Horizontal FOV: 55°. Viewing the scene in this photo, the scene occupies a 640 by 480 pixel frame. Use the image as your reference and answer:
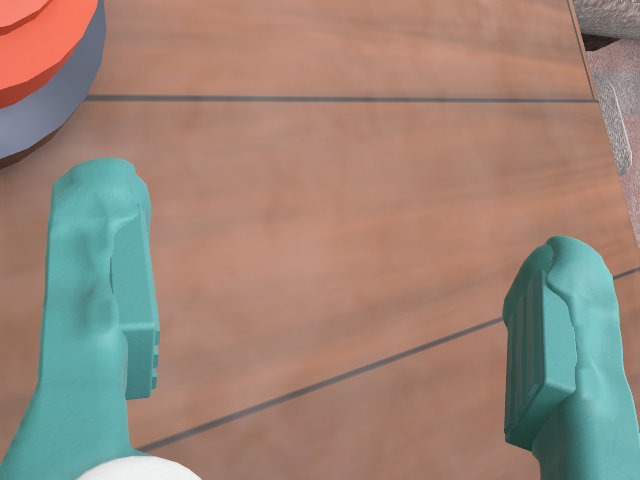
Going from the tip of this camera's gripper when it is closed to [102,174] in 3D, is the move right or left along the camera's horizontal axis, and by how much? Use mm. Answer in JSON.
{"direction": "left", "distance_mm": 40}

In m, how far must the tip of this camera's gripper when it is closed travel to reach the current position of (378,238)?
0.158

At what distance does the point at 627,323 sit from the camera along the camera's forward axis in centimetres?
39.5

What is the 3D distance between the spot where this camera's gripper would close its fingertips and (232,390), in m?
0.118

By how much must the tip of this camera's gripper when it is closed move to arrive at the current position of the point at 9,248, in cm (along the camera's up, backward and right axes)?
(-0.2, -6.4, -9.9)

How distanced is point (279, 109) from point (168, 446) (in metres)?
0.140

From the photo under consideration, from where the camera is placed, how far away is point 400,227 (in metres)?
0.289

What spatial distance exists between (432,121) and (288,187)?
104mm

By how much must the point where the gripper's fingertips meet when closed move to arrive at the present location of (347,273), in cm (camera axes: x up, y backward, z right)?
(-1.4, -14.2, 0.8)

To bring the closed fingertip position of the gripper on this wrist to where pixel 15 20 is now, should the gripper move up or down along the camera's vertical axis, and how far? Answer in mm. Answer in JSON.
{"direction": "up", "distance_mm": 53}

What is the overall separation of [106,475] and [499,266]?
289 millimetres

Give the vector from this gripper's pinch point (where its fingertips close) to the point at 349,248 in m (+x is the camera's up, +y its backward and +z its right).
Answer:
(-0.004, -0.145, 0.009)

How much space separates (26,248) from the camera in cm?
19.0

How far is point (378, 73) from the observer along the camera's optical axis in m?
0.301

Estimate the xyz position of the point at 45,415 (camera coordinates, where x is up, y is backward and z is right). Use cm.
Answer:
(-2.0, -7.1, -3.2)

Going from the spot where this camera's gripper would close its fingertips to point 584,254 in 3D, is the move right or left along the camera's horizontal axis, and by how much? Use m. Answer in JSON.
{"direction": "right", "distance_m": 0.046}

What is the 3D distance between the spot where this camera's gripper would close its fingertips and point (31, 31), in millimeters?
98

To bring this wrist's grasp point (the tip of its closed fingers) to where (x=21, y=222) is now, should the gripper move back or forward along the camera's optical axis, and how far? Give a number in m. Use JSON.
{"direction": "forward", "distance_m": 0.068}

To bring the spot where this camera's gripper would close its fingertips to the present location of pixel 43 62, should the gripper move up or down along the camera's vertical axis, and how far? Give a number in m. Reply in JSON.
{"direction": "up", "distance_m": 0.046}

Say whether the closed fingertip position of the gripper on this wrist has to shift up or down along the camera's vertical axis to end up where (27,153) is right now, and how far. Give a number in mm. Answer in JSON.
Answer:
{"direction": "up", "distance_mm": 27}
